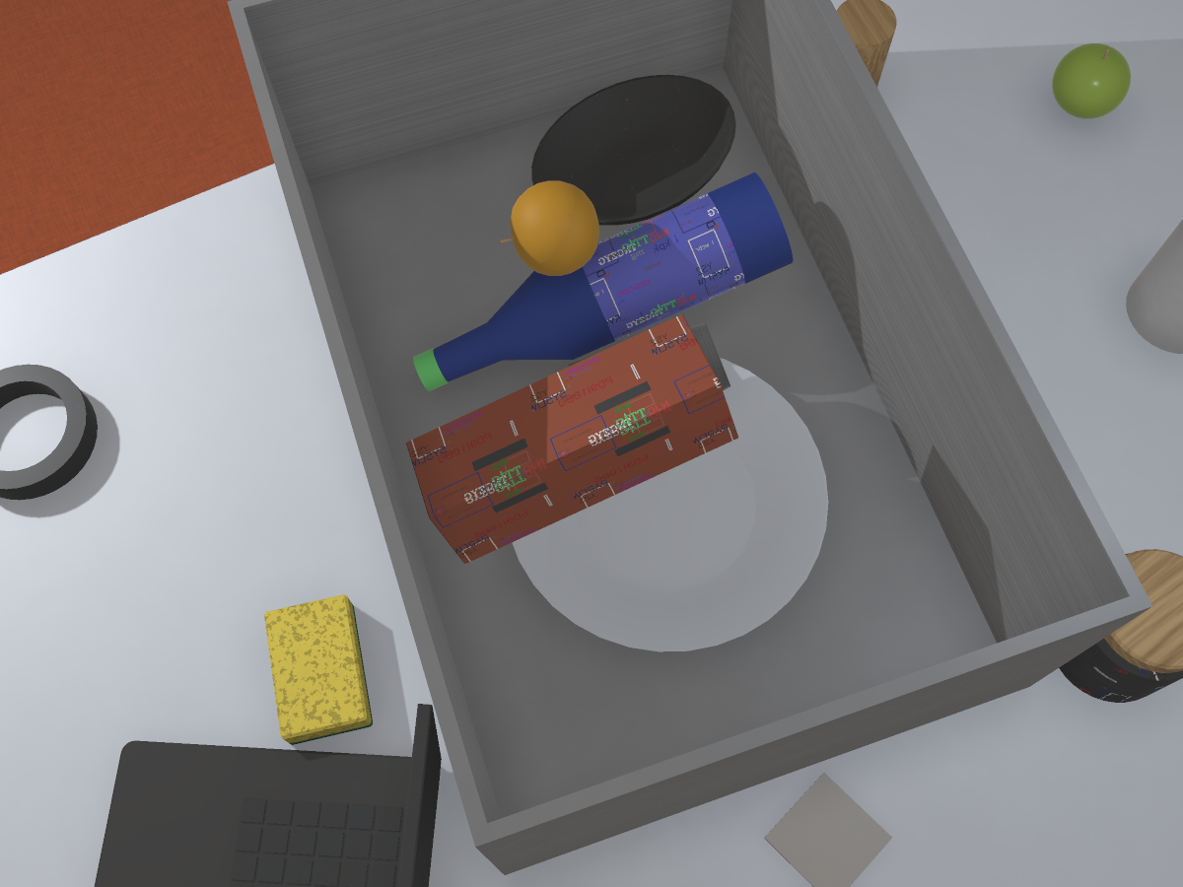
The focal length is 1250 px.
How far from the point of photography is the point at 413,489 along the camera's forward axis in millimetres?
971

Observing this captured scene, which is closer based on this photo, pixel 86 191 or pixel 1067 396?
pixel 1067 396

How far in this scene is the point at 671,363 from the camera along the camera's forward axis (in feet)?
2.746

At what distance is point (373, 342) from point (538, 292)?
15.7 centimetres

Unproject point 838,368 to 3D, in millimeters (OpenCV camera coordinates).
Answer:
(199, -61, 1008)

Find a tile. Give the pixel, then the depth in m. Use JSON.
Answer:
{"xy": [828, 836], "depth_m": 0.870}

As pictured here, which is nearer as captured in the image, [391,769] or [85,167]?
[391,769]

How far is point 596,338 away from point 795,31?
0.272 meters

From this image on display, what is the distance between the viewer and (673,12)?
1034 millimetres

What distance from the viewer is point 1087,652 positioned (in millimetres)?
859

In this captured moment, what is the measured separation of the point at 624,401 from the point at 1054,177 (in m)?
0.495

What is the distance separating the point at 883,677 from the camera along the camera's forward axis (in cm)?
91.2

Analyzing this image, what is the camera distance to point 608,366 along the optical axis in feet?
2.792

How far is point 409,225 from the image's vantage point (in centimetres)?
106.3

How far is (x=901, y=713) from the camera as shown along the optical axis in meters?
0.774

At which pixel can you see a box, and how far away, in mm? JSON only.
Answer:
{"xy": [571, 440], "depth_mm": 825}

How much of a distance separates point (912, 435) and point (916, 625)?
0.472ft

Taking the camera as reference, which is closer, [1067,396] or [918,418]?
[918,418]

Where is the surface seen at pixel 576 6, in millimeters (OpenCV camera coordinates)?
(-12, -345, 989)
